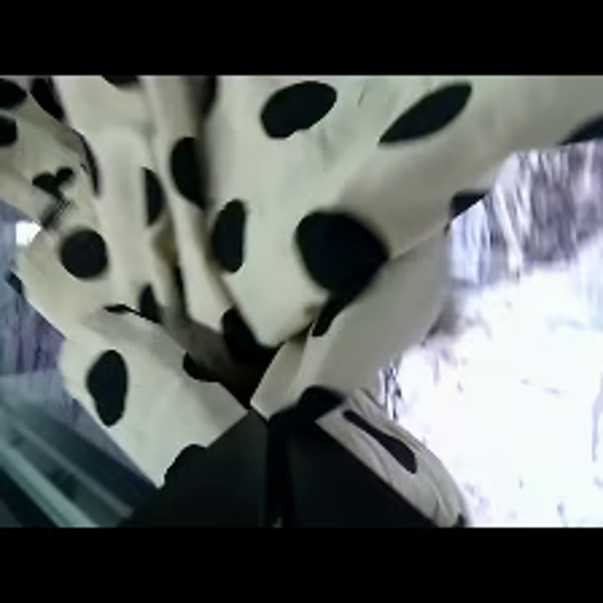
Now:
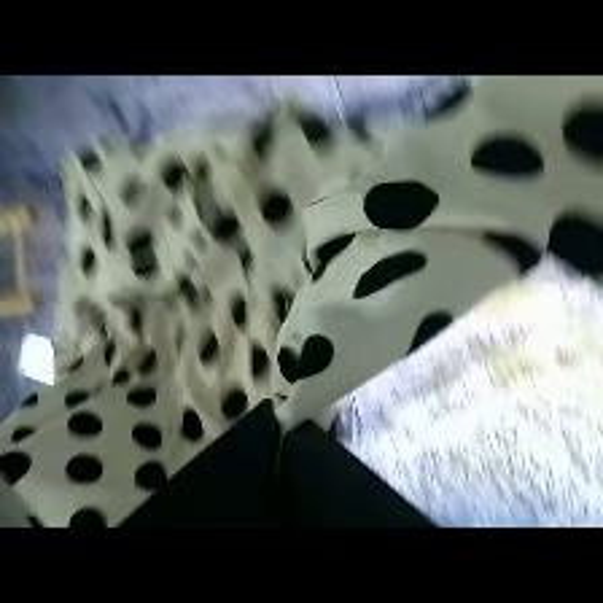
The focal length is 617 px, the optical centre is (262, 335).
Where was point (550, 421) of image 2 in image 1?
out of view
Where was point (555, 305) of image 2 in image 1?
out of view
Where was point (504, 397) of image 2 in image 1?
out of view
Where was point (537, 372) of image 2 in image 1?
out of view
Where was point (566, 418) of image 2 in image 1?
out of view
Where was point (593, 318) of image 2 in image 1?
out of view
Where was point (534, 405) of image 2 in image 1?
out of view
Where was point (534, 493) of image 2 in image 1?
out of view
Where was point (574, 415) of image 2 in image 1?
out of view
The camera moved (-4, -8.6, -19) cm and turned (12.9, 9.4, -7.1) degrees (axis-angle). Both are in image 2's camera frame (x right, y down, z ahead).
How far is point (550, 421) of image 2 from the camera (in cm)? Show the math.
Match in image 1: out of view, so can't triangulate
Estimated depth ≈ 38.4 cm
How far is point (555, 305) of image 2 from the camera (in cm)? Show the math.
Match in image 1: out of view, so can't triangulate
Estimated depth ≈ 38.9 cm
